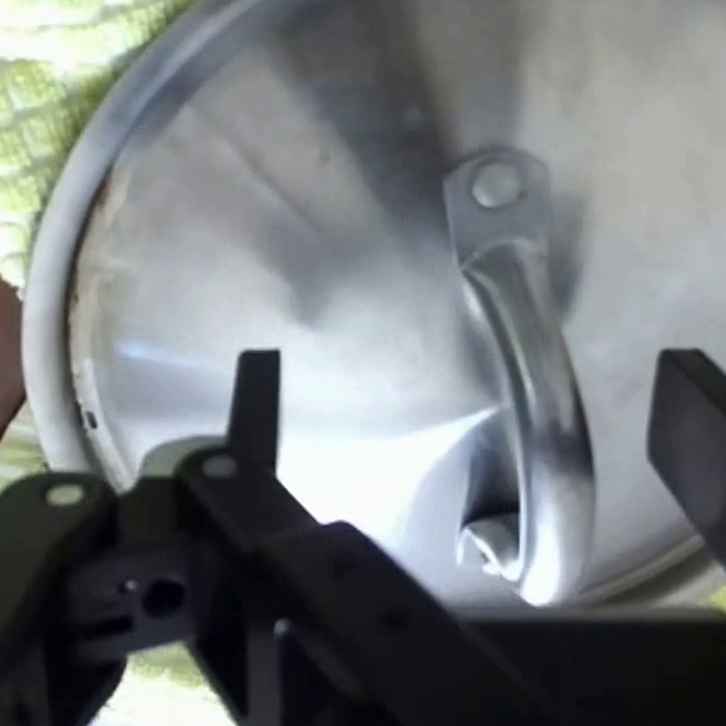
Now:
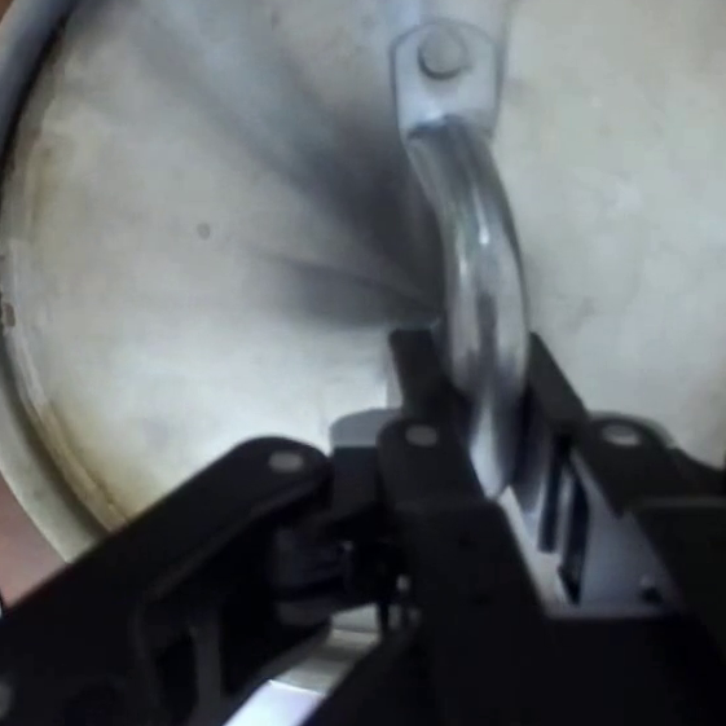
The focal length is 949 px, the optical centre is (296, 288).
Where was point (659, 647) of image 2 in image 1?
on the gripper
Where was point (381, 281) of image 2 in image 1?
moved
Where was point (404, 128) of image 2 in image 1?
moved
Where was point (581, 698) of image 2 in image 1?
on the gripper
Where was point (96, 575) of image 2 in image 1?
on the gripper
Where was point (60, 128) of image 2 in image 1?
moved
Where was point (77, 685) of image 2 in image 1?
on the gripper
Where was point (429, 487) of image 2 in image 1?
on the gripper
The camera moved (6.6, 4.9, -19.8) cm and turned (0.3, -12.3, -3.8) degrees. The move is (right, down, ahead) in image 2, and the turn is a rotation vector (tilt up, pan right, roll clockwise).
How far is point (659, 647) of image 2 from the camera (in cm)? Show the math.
Match in image 1: it moves with the camera, so can't triangulate
Depth by eye ~ 9.1 cm
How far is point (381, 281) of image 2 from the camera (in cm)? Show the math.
Match in image 1: it moved, so can't triangulate
Depth by eye ~ 18.9 cm
